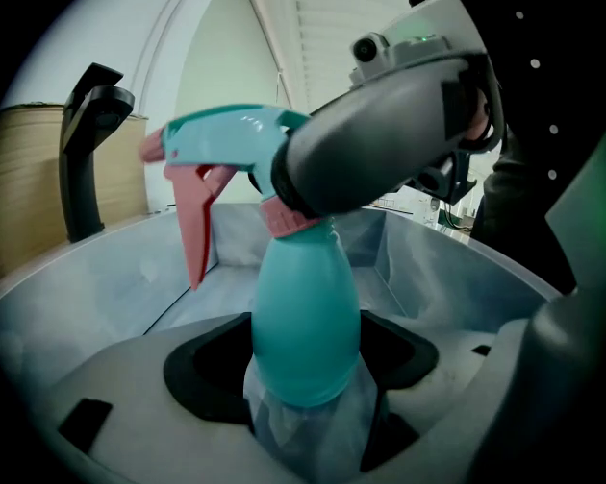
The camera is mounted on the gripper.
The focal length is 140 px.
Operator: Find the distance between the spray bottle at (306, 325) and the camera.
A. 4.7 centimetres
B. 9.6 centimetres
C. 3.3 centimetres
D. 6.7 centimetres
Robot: A. 4.7 centimetres
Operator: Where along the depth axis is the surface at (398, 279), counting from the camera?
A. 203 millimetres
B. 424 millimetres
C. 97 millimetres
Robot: A. 203 millimetres
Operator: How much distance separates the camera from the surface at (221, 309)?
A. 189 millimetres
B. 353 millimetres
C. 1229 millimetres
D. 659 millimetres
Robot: A. 189 millimetres
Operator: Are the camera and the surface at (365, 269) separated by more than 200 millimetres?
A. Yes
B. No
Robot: A. Yes
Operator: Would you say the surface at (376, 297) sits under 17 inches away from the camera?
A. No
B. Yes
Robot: B. Yes
